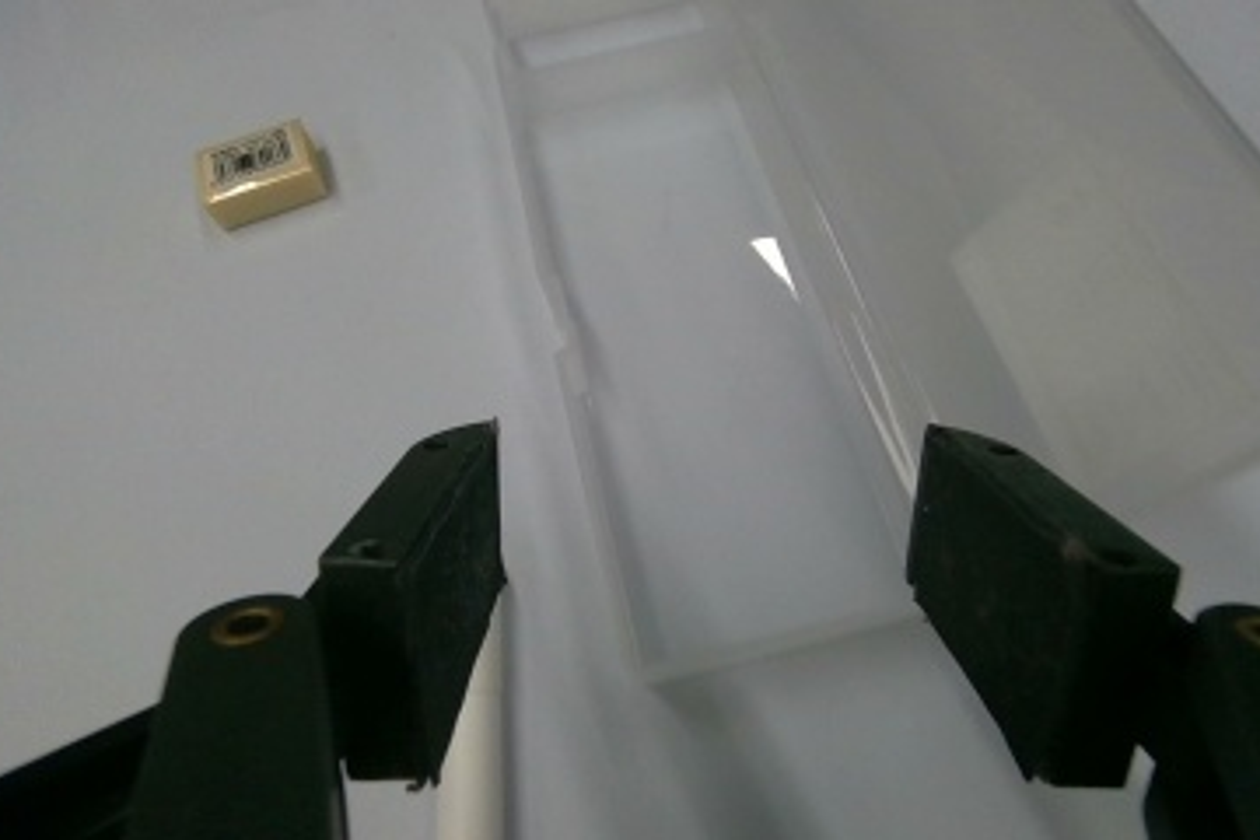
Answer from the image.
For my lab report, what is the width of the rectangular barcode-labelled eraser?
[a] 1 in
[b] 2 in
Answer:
a
